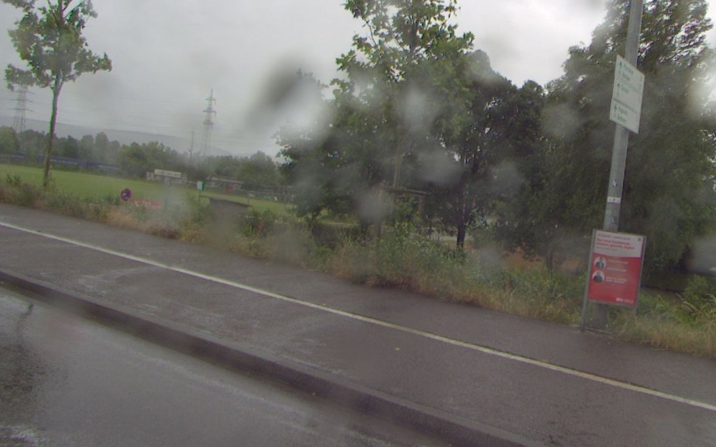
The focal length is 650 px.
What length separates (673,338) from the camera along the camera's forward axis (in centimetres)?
740

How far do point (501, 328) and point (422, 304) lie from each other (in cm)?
151

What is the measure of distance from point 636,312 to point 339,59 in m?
7.14

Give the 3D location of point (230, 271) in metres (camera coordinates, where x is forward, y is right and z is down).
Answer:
(9.80, -1.80, 0.67)

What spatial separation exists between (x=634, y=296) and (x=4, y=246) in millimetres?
8930

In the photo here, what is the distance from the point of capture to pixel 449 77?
12.1m

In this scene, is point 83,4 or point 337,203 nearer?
point 83,4

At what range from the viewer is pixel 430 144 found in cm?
3927

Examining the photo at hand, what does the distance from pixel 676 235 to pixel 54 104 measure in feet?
102

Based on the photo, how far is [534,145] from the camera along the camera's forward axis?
122 feet

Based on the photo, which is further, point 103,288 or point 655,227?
point 655,227

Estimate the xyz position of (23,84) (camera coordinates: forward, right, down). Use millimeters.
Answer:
(18796, -8827, -3593)

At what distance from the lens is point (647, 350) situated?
7.19m

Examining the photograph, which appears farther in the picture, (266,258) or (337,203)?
(337,203)

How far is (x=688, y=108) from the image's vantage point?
106ft

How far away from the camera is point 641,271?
778 centimetres

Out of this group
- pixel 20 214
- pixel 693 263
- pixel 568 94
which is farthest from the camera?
pixel 693 263

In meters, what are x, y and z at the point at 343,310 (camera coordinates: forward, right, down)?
(7.95, -0.16, 1.01)

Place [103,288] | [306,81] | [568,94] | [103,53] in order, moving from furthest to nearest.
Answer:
[306,81] > [568,94] > [103,53] > [103,288]

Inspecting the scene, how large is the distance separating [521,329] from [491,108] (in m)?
39.6

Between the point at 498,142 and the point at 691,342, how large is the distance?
111 ft

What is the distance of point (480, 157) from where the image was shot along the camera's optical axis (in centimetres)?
4209

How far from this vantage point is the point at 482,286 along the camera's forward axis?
8947mm
